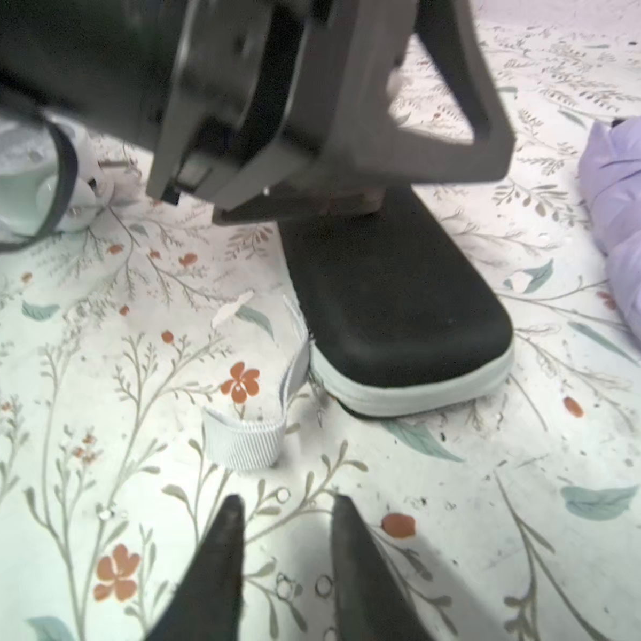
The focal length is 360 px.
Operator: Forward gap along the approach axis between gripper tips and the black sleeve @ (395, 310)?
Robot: 62 mm.
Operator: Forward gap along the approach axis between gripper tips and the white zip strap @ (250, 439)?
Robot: 35 mm.
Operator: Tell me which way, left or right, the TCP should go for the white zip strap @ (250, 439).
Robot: Left.
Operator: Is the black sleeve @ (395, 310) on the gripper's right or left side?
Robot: Right.
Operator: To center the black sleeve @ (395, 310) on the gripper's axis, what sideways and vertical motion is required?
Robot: Right 41 mm, up 28 mm.
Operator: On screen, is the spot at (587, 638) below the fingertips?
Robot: Yes.
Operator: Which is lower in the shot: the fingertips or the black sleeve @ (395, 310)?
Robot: The fingertips.
